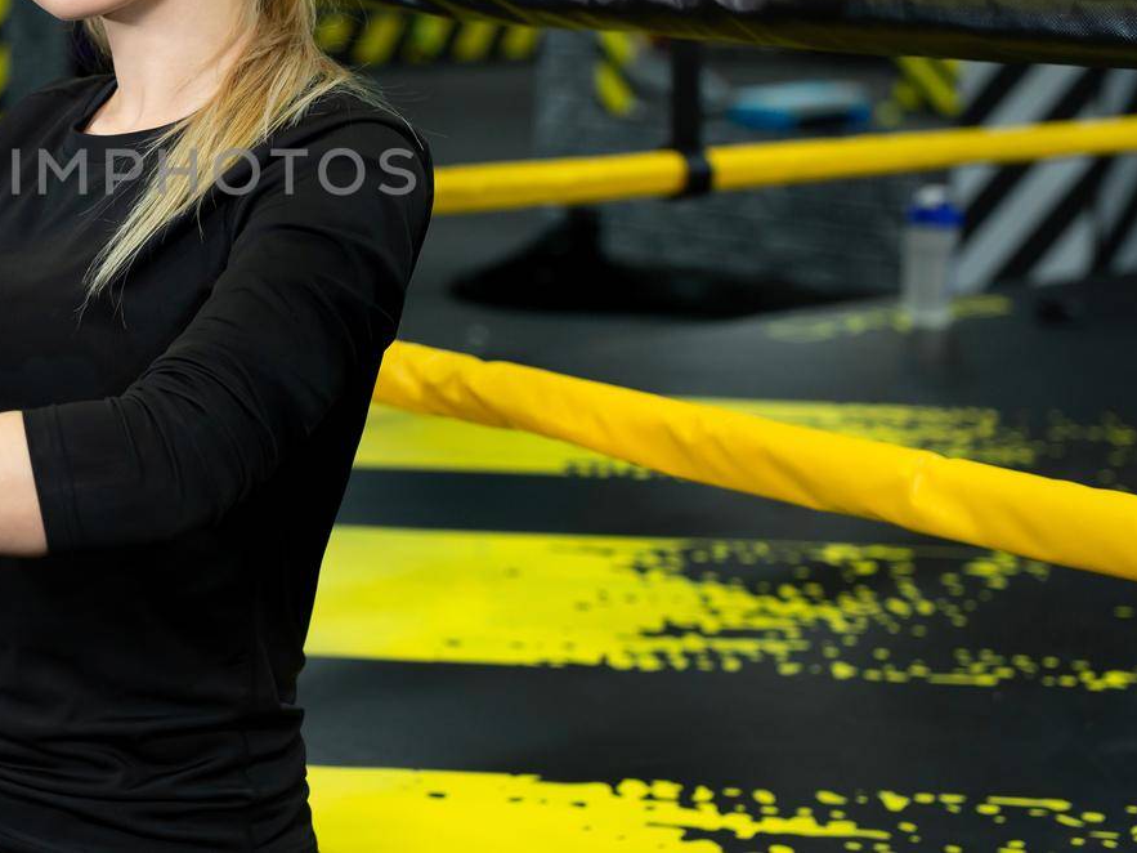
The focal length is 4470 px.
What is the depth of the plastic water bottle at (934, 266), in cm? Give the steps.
Edges: (936, 184), (920, 329)
Physical size ≈ 20.0 cm
Apparent size = √((936 - 920)² + (329 - 184)²) = 146 px
Distance = focal length · physical size / apparent size = 4470 · 20.0 / 146 = 612.3 cm
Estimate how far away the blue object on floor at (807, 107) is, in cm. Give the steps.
Edges: (723, 111), (873, 104)
Physical size ≈ 36.9 cm
Apparent size = √((873 - 723)² + (111 - 104)²) = 150 px
Distance = focal length · physical size / apparent size = 4470 · 36.9 / 150 = 1099.6 cm
